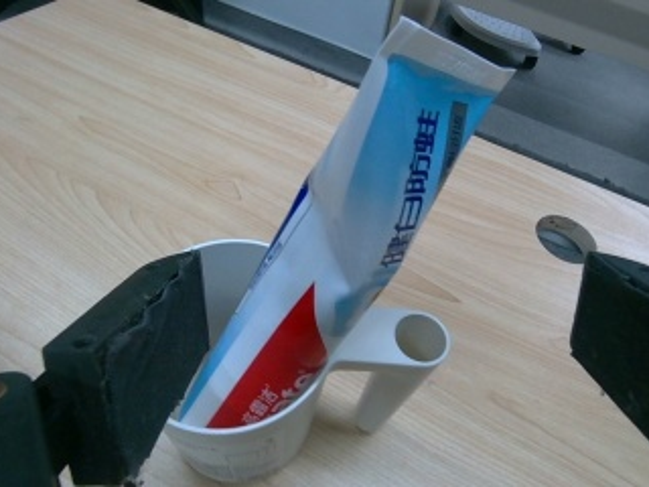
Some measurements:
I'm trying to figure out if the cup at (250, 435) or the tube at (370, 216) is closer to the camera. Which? The tube sits closer.
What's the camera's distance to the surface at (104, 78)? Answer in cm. Approximately 39.9 cm.
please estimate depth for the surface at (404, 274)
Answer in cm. 29.9 cm, roughly.
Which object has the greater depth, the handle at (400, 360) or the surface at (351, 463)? It's the surface at (351, 463).
